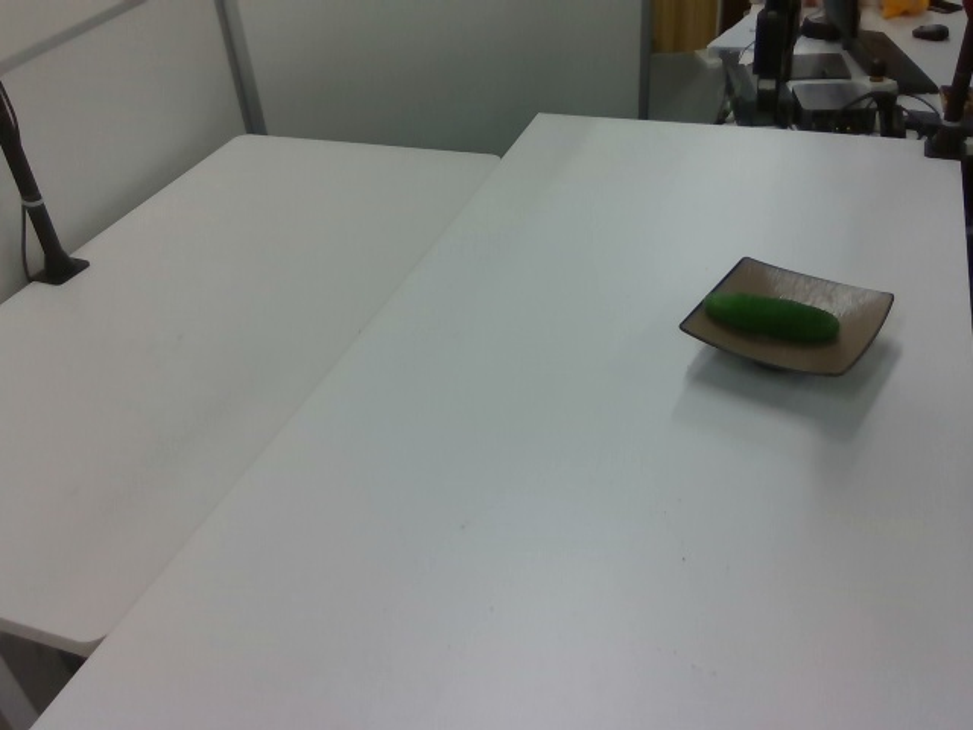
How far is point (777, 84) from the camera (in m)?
0.948
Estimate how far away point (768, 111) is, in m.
0.967
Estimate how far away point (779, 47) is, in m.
0.906
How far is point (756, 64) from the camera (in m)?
0.922
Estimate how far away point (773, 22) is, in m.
0.899
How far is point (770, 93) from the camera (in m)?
0.949
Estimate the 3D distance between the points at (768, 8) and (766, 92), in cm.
8.0
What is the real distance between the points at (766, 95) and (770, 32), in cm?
6.8
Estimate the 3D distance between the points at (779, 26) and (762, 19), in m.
0.018
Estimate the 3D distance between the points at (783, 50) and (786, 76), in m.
0.102
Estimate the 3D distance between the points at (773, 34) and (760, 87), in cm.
6.0
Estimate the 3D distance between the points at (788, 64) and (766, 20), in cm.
13.6
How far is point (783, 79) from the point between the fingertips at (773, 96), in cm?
4.4
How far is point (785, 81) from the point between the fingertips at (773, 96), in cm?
4.4
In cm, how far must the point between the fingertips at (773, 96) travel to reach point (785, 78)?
4.5
